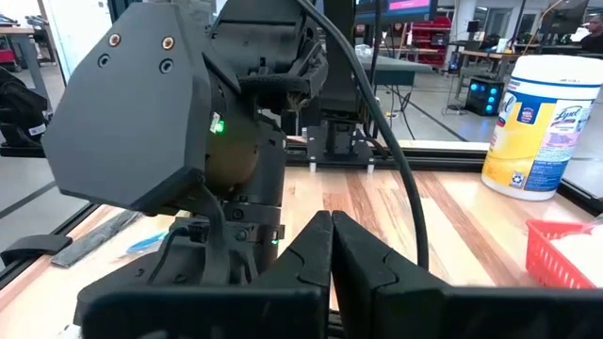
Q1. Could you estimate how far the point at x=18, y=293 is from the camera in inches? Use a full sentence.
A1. Relative to the camera, the point at x=18, y=293 sits at a depth of 11.4 inches.

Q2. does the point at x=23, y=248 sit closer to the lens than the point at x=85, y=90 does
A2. no

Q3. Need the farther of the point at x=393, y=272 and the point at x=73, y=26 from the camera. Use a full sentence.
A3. Ranking the point at x=393, y=272 and the point at x=73, y=26 by depth, the farther comes out as the point at x=73, y=26.

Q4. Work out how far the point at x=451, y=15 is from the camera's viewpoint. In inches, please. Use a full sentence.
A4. Seen from the camera, the point at x=451, y=15 lies at a depth of 176.1 inches.

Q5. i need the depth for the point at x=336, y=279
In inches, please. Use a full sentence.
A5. In camera coordinates, the point at x=336, y=279 has a depth of 3.5 inches.

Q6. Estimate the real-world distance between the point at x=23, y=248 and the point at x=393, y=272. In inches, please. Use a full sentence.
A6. As the crow flies, the point at x=23, y=248 to the point at x=393, y=272 is 16.9 inches.

